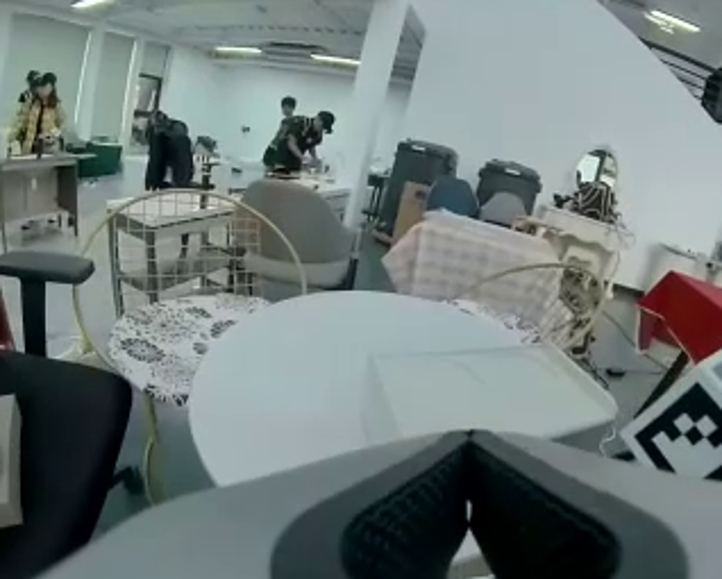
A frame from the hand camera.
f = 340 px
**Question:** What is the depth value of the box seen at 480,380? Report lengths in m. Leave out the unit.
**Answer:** 0.34

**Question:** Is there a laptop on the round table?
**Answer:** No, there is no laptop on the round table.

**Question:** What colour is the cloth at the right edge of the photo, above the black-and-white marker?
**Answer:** Bright red

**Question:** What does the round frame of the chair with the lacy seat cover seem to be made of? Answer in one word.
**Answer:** Metal

